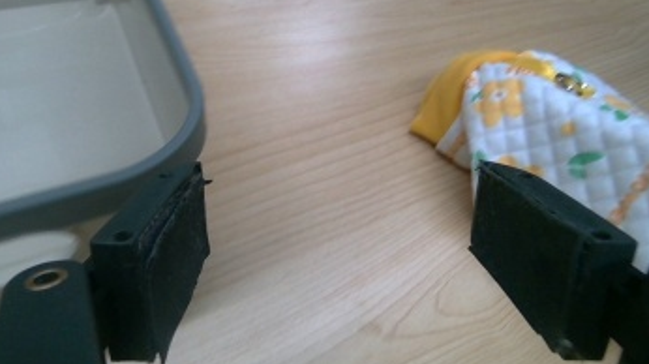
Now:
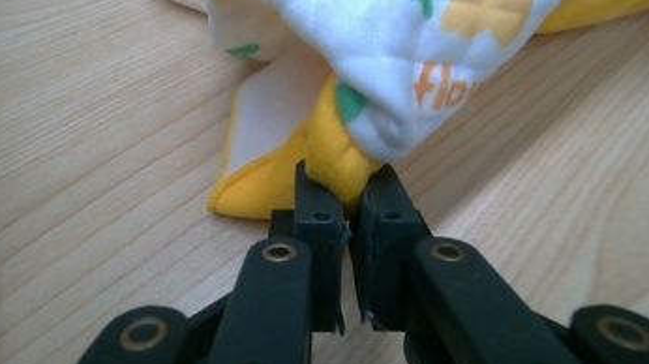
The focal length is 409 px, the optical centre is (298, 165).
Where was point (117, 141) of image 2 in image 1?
[259, 137]
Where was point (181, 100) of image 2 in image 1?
[296, 125]
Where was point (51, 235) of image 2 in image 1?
[222, 174]
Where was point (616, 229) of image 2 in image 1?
hidden
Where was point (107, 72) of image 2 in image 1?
[255, 100]
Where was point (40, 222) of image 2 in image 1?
[217, 167]
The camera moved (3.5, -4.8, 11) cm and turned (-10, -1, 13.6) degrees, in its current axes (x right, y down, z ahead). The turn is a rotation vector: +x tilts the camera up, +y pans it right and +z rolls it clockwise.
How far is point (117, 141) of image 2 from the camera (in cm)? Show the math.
In image 1: (259, 137)
Lens distortion: small
Without the rotation = (259, 137) rotated by (10, 1, -13.6) degrees = (251, 74)
Shift in x = 251 - 117 = 134 px
Pixels from centre = 251 - 298 = -47 px
Depth = (focal length * move right - pixels from centre * move ahead) / shift = (409 * 3.5 - (-47) * 11) / 134 = (1431.5 - (-517)) / 134 = 1948.5 / 134 = 14.5 cm
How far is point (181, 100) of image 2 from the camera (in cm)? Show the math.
In image 1: (296, 125)
Lens distortion: small
Without the rotation = (296, 125) rotated by (10, 1, -13.6) degrees = (285, 52)
Shift in x = 285 - 181 = 104 px
Pixels from centre = 285 - 298 = -13 px
Depth = (focal length * move right - pixels from centre * move ahead) / shift = (409 * 3.5 - (-13) * 11) / 104 = (1431.5 - (-143)) / 104 = 1574.5 / 104 = 15.1 cm
